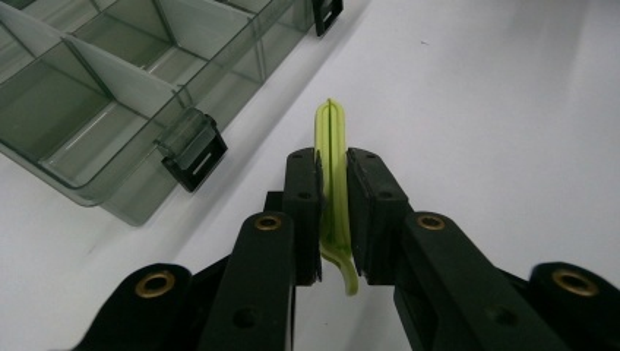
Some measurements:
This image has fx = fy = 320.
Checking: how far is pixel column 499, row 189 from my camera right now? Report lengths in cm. The camera is 14.6 centimetres from pixel column 499, row 189.
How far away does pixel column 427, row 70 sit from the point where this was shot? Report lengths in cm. It's 18.1 centimetres away.
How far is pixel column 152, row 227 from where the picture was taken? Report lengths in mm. Around 138 millimetres.
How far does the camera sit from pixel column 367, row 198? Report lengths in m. It's 0.079 metres away.
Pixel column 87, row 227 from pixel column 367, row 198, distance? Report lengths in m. Close to 0.127 metres.
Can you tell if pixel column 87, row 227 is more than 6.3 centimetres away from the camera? yep
